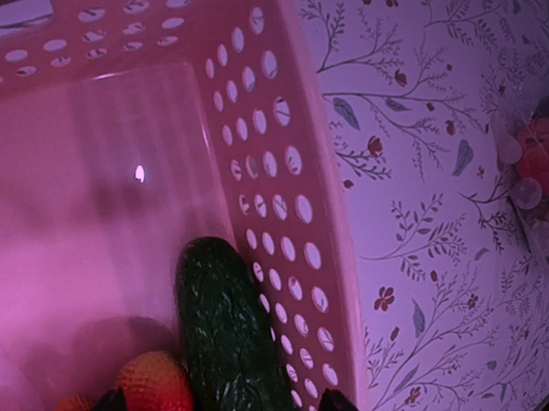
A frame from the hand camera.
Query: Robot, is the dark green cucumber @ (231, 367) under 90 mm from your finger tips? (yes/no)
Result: yes
